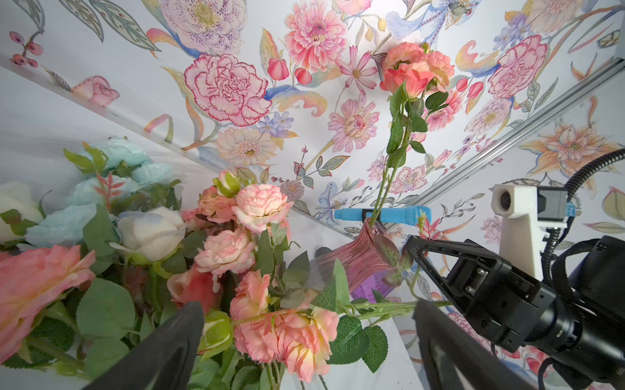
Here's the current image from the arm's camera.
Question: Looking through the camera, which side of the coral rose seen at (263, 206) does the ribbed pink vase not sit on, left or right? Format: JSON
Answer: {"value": "left"}

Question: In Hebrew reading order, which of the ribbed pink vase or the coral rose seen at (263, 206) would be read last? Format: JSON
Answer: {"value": "the coral rose"}

